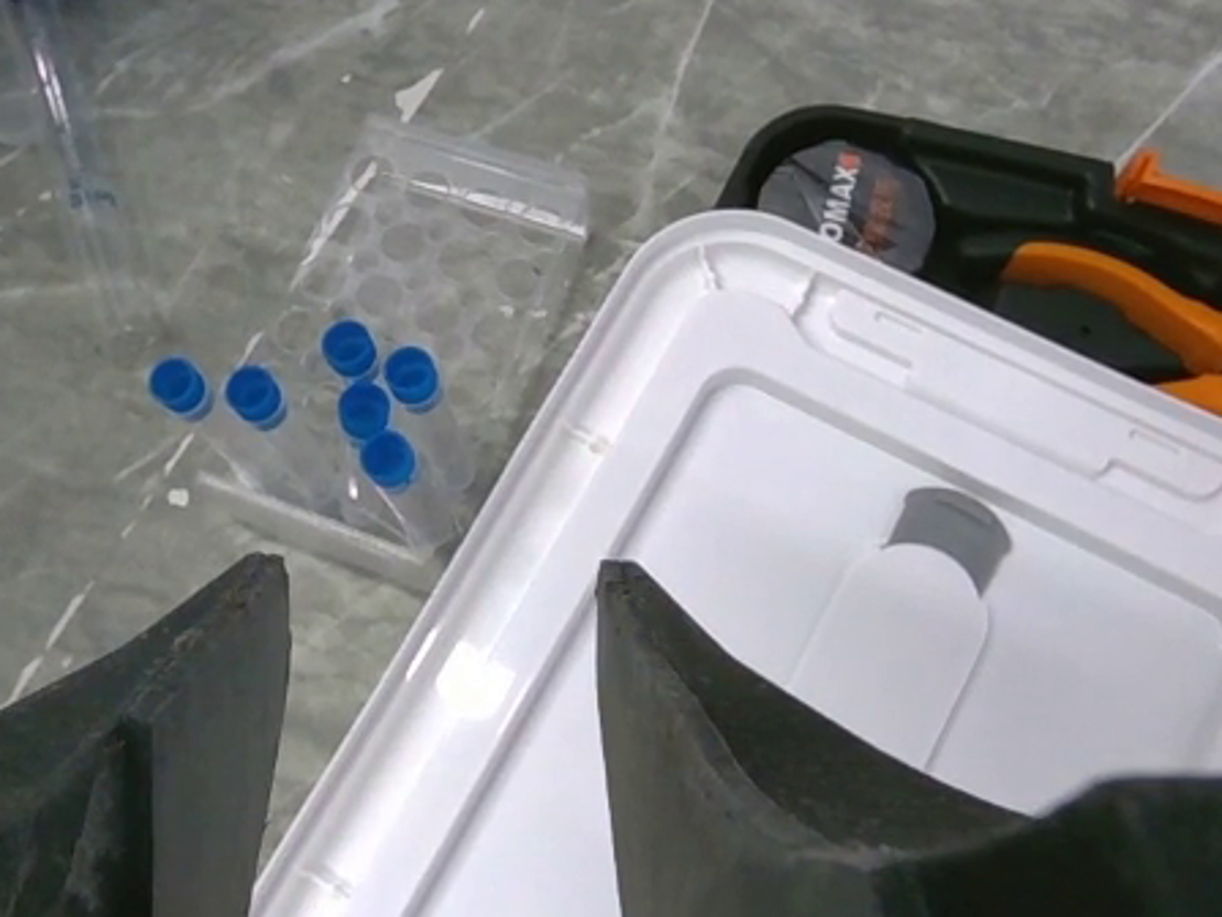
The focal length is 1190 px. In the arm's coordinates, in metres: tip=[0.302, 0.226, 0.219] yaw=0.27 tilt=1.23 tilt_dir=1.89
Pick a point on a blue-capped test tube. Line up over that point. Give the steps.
Blue-capped test tube: at (415, 380)
Spot straight below the gripper: (543, 739)
Gap right in the image: about -0.028 m
Gap up in the image: about 0.083 m
Image right, in the arm's axes = (cos(yaw), sin(yaw)) = (cos(0.27), sin(0.27)) = (0.964, 0.267)
Image up, in the arm's axes = (-sin(yaw), cos(yaw)) = (-0.267, 0.964)
Move = gap right * image right + gap up * image up = -0.028 * (0.964, 0.267) + 0.083 * (-0.267, 0.964) = (-0.049, 0.073) m
Goal = tip + move = (0.302, 0.226) + (-0.049, 0.073) = (0.253, 0.299) m
Length of the move = sqrt((-0.049)^2 + 0.073^2) = 0.088 m
Lined up already (within 0.02 m)? 0.088 >= 0.02, so no
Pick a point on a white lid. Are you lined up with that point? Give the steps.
White lid: at (1196, 634)
Spot straight below the gripper: (543, 739)
Gap right in the image: about 0.167 m
Gap up in the image: about 0.024 m
Image right, in the arm's axes = (cos(yaw), sin(yaw)) = (cos(0.27), sin(0.27)) = (0.964, 0.267)
Image up, in the arm's axes = (-sin(yaw), cos(yaw)) = (-0.267, 0.964)
Move = gap right * image right + gap up * image up = 0.167 * (0.964, 0.267) + 0.024 * (-0.267, 0.964) = (0.155, 0.068) m
Goal = tip + move = (0.302, 0.226) + (0.155, 0.068) = (0.457, 0.294) m
Length of the move = sqrt(0.155^2 + 0.068^2) = 0.169 m
Lined up (within 0.02 m)? 0.169 >= 0.02, so no
